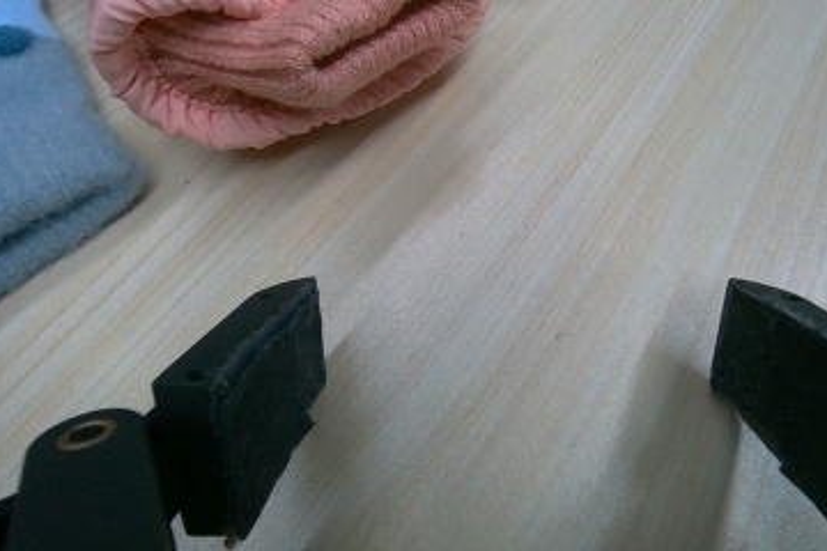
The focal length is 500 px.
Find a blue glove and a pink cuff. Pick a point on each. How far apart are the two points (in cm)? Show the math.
Blue glove: at (44, 173), depth ~ 10.8 cm
Pink cuff: at (274, 70), depth ~ 9.2 cm
Gap in the image plane ~ 5.9 cm
Depth gap = 10.8 - 9.2 = 1.6 cm
Straight-line distance = sqrt(gap in the image plane**2 + depth gap**2) = sqrt(5.9**2 + 1.6**2) = 6.1 cm
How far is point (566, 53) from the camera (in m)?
0.151
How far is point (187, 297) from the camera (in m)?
0.112
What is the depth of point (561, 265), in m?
0.117
